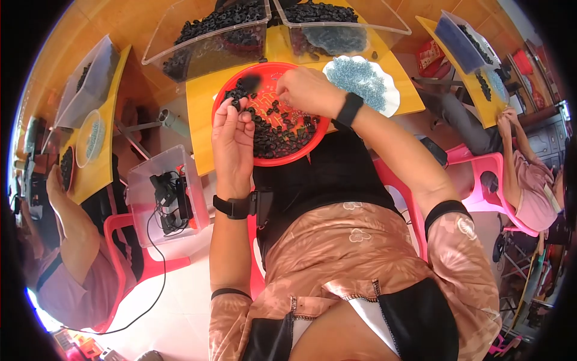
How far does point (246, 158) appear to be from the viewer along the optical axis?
0.936 ft

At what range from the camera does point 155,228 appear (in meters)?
0.591

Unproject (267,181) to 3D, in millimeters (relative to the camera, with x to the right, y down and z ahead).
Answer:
(-66, -6, 474)

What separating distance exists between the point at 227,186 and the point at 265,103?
20.6cm

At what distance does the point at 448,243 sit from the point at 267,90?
43.2 centimetres

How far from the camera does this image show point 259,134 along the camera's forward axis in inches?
14.09

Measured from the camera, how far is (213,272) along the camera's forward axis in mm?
295

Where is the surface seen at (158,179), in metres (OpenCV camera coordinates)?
(-0.532, -0.015, 0.596)

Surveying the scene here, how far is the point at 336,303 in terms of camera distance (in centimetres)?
20.2

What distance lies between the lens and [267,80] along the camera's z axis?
0.373 m

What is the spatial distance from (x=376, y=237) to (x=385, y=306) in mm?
144

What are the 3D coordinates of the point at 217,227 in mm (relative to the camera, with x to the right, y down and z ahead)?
(-131, 76, 298)

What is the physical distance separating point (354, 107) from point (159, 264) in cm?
86.0

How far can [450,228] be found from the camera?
167mm

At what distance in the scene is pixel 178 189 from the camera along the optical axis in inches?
24.06

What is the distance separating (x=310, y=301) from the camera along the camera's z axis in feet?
0.641

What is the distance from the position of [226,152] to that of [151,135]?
1.030m
